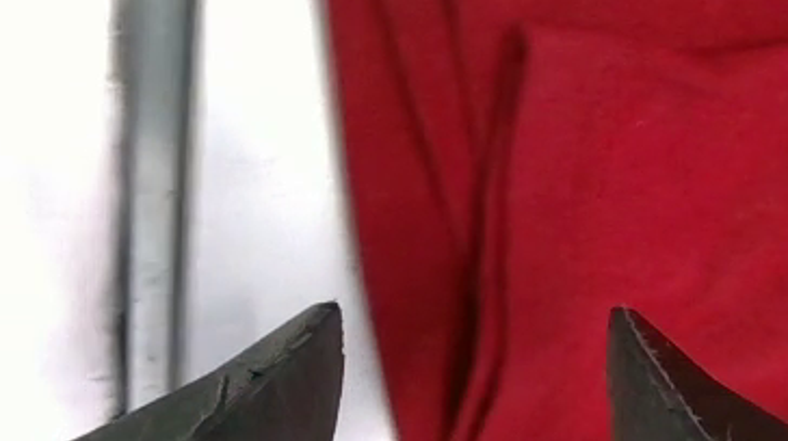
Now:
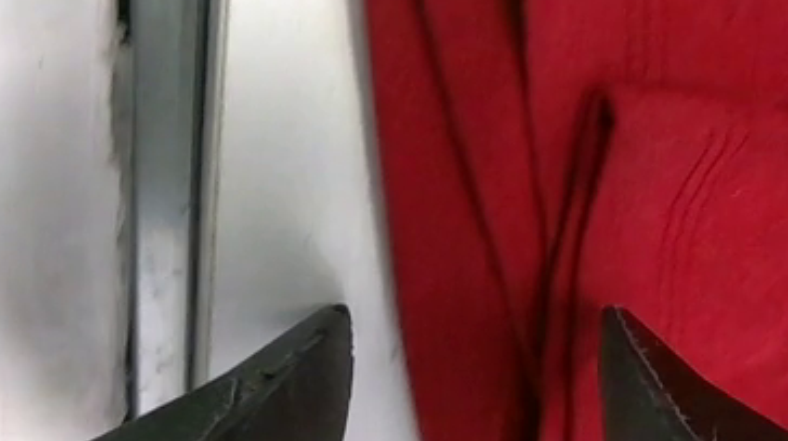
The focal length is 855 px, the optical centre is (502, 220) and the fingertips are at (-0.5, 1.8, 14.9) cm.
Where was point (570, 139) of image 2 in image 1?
[493, 70]
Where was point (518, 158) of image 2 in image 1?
[450, 87]
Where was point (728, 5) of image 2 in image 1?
out of view
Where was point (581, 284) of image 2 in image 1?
[508, 202]
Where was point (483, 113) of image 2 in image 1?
[420, 47]
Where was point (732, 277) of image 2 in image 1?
[642, 202]
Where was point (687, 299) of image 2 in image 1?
[602, 221]
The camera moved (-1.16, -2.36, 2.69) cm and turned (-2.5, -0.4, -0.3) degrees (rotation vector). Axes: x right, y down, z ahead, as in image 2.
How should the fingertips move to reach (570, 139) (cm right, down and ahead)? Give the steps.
Same point in image 1: (493, 70)
Lens distortion: small
Without the rotation = (493, 70) rotated by (2.5, 0.4, 0.3) degrees = (500, 31)
Shift in y = 31 - 139 = -108 px
Pixels from centre = 31 - 220 = -189 px
Depth = (focal length * move down - pixels from centre * move ahead) / shift = (855 * (-2.36) - (-189) * 2.69) / (-108) = (-2017.8 - (-508.41)) / (-108) = -1509.39 / (-108) = 14.0 cm
Right of the camera = (x - centre x) * depth / focal length = (570 - 502) * 14.0 / 855 = 1.1 cm
Down from the camera = (y - centre y) * depth / focal length = (139 - 220) * 14.0 / 855 = -1.3 cm
Offset = (right, down, depth) - fingertips = (1.1, -1.3, 14.0) - (-0.5, 1.8, 14.9) = (1.6, -3.1, -0.9) cm
Between the fingers? no
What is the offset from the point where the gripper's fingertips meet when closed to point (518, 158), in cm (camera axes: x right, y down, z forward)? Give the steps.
Same point in image 1: (450, 87)
Lens distortion: small
Without the rotation = (450, 87) rotated by (2.5, 0.4, 0.3) degrees = (456, 48)
Shift in y = 48 - 158 = -110 px
Pixels from centre = 48 - 220 = -172 px
Depth = (focal length * move down - pixels from centre * move ahead) / shift = (855 * (-2.36) - (-172) * 2.69) / (-110) = (-2017.8 - (-462.68)) / (-110) = -1555.12 / (-110) = 14.1 cm
Right of the camera = (x - centre x) * depth / focal length = (518 - 502) * 14.1 / 855 = 0.3 cm
Down from the camera = (y - centre y) * depth / focal length = (158 - 220) * 14.1 / 855 = -1.0 cm
Offset = (right, down, depth) - fingertips = (0.3, -1.0, 14.1) - (-0.5, 1.8, 14.9) = (0.8, -2.8, -0.8) cm
Between the fingers? no
